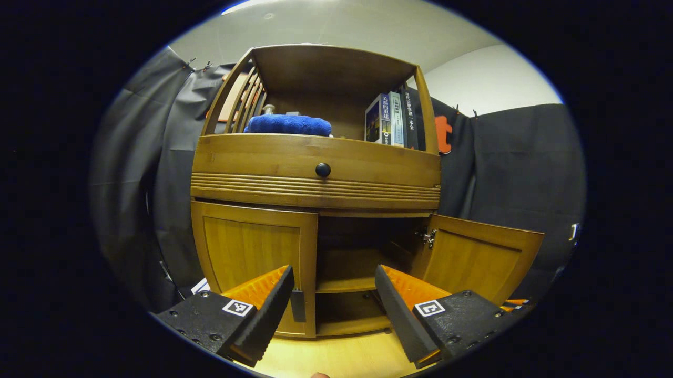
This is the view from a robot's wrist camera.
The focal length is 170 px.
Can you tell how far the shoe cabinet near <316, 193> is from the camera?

That's 29.5 cm.

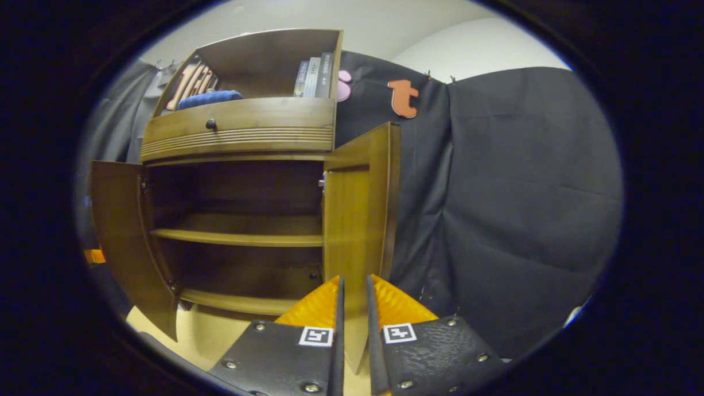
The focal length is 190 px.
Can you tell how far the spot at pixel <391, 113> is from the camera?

That's 88.1 cm.

